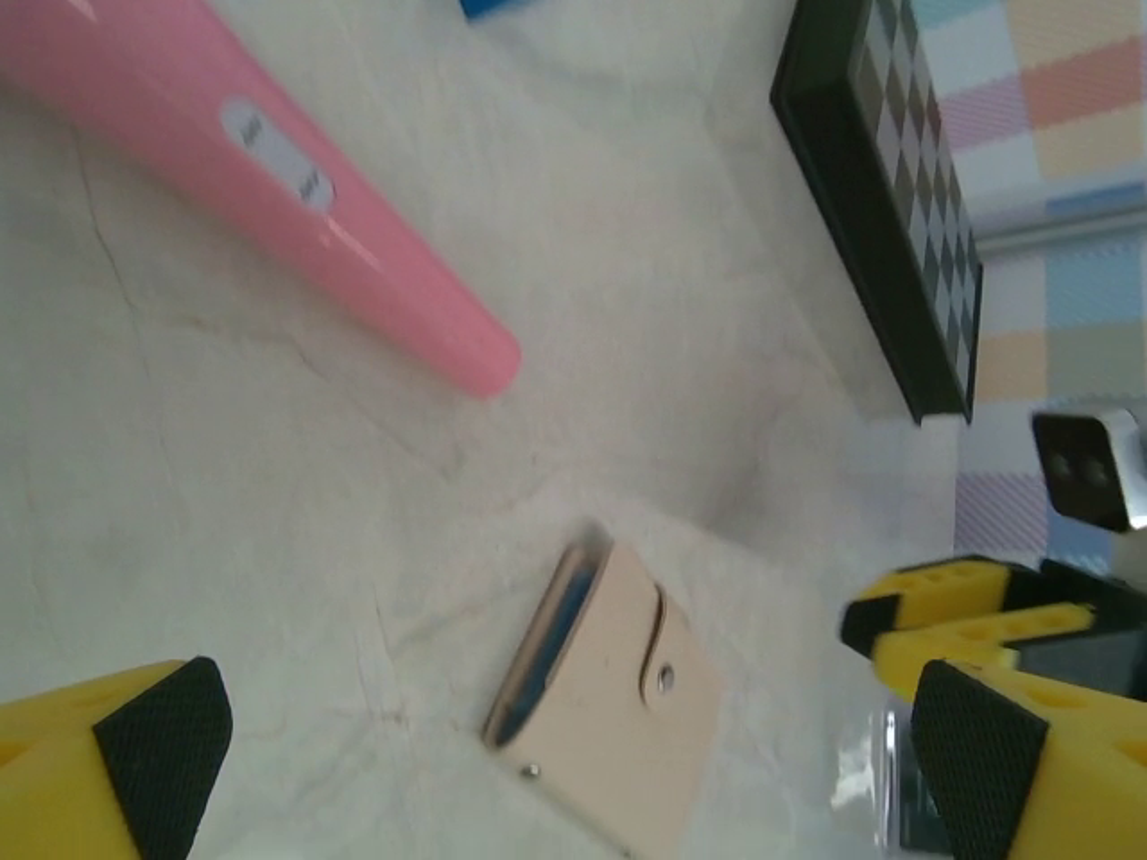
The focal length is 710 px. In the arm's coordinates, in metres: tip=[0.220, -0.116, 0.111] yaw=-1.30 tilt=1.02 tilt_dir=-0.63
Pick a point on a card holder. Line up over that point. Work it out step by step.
Card holder: at (606, 706)
Going straight down, the gripper lands at: (215, 622)
Error right in the image ≈ 0.126 m
Error up in the image ≈ -0.043 m
Image right, in the arm's axes = (cos(yaw), sin(yaw)) = (cos(-1.30), sin(-1.30)) = (0.267, -0.964)
Image up, in the arm's axes = (-sin(yaw), cos(yaw)) = (0.964, 0.267)
Move = error right * image right + error up * image up = 0.126 * (0.267, -0.964) + (-0.043) * (0.964, 0.267) = (-0.008, -0.133) m
Goal = tip + move = (0.220, -0.116) + (-0.008, -0.133) = (0.212, -0.249) m
Length of the move = sqrt((-0.008)^2 + (-0.133)^2) = 0.133 m
Lined up already (within 0.02 m)? 0.133 >= 0.02, so no
